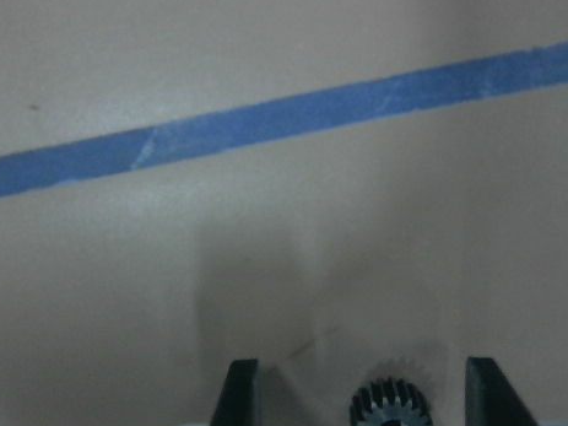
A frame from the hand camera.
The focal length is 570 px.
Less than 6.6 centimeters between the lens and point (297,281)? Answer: No.
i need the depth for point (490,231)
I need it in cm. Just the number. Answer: 14.9
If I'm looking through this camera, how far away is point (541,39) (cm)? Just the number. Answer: 13.6
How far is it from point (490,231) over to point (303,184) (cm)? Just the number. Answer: 5.1
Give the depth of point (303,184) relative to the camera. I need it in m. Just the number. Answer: 0.147
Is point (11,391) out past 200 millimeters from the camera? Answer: No.
